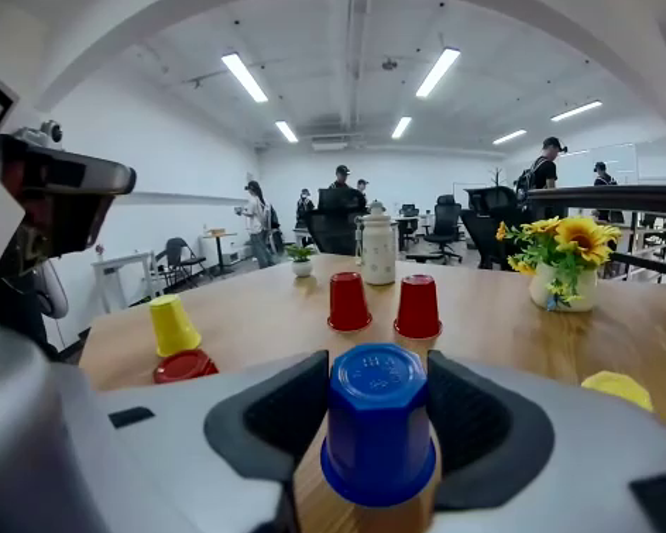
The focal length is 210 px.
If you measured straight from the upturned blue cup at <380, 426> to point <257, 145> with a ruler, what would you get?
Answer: Approximately 22.6 ft.
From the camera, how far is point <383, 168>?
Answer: Approximately 17.4 ft.
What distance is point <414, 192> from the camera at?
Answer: Approximately 17.2 ft.
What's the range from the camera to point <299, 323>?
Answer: Approximately 1.2 ft.
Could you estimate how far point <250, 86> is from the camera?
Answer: Approximately 7.8 ft.
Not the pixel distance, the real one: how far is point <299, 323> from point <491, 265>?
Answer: Approximately 4.4 ft.
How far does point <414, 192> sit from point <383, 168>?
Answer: Approximately 3.5 ft.
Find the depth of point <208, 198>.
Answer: Approximately 13.5 ft.
